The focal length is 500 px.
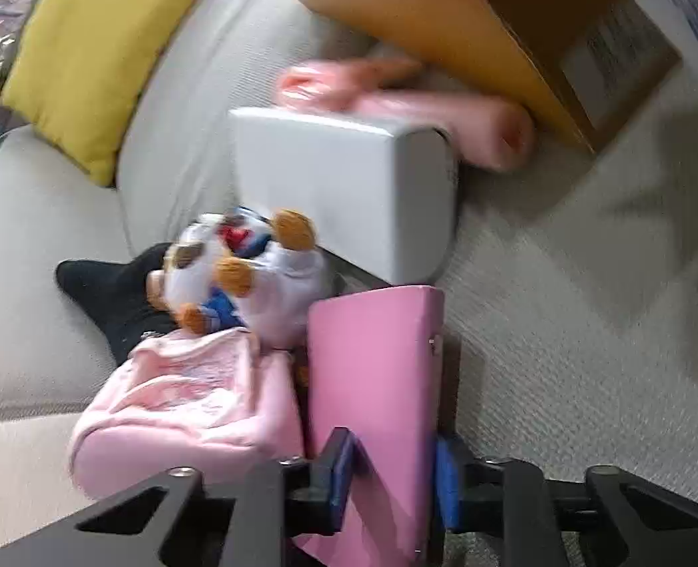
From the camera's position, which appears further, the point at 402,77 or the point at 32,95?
the point at 32,95

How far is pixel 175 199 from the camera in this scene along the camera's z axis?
0.43 meters

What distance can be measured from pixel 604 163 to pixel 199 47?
0.52 meters

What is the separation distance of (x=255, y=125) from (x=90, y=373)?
0.905ft

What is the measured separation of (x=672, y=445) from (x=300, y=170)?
0.570ft

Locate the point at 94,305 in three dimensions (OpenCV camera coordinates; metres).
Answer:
(-0.237, 0.016, 0.422)

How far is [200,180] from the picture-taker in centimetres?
39.4

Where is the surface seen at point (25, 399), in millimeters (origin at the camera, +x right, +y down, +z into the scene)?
(-268, 87, 340)

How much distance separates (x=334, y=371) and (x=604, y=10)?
150 mm

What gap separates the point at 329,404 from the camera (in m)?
0.17

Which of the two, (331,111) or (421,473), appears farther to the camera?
(331,111)

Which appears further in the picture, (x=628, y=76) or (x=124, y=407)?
(x=124, y=407)

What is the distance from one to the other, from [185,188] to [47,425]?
0.750 feet

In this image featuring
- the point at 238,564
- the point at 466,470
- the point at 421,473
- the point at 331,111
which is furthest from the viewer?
the point at 331,111

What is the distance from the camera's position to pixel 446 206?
0.606 ft

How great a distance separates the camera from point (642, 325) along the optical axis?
12.9 cm

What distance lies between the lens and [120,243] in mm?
581

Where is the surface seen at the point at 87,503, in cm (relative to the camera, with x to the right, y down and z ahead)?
(-17.6, 13.8, 27.3)

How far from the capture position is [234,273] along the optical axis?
19.6cm

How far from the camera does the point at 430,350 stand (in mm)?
143

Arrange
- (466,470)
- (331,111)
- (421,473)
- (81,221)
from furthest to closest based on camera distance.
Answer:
(81,221) → (331,111) → (421,473) → (466,470)

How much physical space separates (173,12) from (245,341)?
66.3 centimetres

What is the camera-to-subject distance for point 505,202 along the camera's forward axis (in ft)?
0.58
